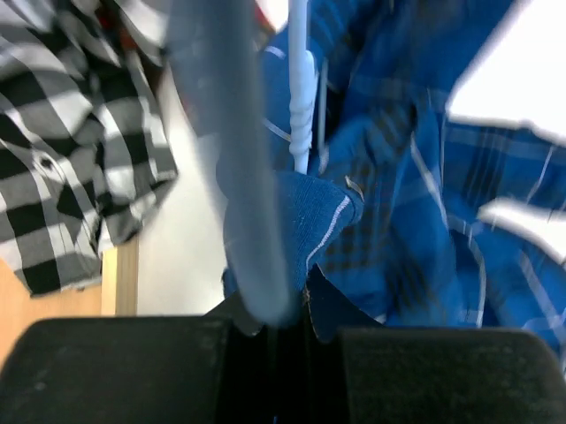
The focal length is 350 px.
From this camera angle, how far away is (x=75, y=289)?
41.0 centimetres

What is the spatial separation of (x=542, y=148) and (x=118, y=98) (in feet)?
1.641

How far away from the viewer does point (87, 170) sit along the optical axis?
0.428m

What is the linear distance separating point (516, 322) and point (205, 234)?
352 millimetres

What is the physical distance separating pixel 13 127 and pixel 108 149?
0.104m

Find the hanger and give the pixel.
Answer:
(232, 159)

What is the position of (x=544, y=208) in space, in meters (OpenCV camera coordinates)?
(0.312, -0.005, 0.415)

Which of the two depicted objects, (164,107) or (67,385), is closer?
(67,385)

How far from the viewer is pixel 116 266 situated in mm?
374

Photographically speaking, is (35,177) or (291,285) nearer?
(291,285)

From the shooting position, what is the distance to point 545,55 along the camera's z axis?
457 millimetres

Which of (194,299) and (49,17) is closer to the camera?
(49,17)

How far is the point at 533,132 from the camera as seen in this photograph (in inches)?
16.15

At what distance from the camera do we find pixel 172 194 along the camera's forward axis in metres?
0.440

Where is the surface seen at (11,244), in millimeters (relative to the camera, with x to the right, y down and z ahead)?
(-333, 38, 412)

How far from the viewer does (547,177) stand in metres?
0.400

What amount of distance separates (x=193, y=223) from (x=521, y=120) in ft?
1.450

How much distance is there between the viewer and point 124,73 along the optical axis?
0.408 m
